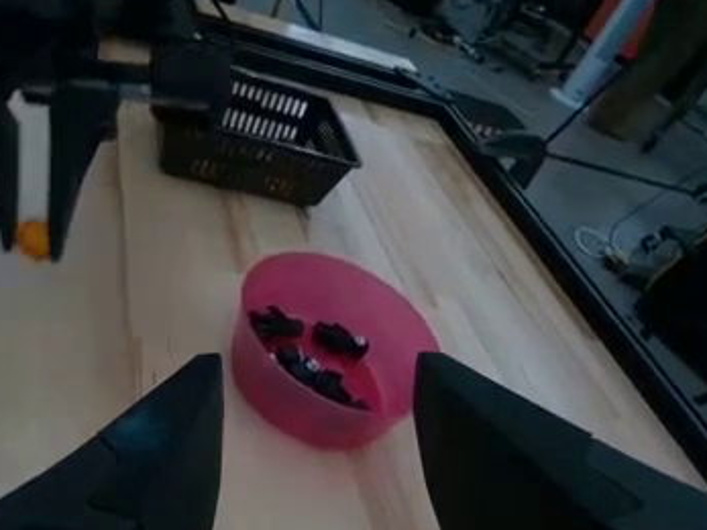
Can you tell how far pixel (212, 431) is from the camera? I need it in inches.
3.5 inches
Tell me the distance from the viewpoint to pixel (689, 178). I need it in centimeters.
399.2 centimeters
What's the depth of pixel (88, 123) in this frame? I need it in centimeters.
29.0 centimeters
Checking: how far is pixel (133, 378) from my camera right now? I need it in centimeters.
33.0 centimeters
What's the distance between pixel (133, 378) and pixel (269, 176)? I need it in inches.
8.4 inches
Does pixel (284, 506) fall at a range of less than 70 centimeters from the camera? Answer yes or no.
yes
